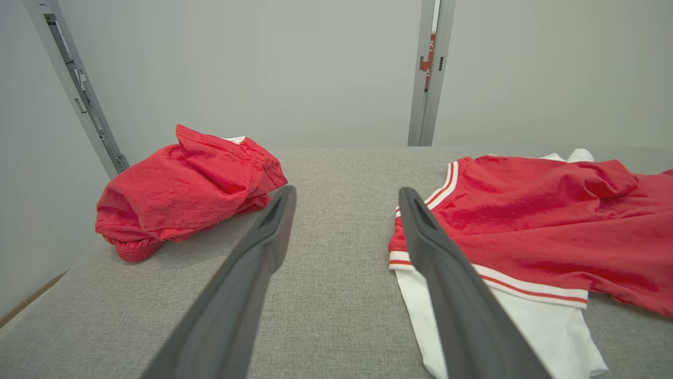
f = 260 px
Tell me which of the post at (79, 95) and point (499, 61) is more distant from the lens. point (499, 61)
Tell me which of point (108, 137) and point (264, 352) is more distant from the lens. point (108, 137)
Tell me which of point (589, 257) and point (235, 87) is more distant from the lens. point (235, 87)
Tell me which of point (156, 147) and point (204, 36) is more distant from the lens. point (156, 147)
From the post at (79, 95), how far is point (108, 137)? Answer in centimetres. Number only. 31.3
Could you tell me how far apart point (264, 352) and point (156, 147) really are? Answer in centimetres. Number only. 89.2
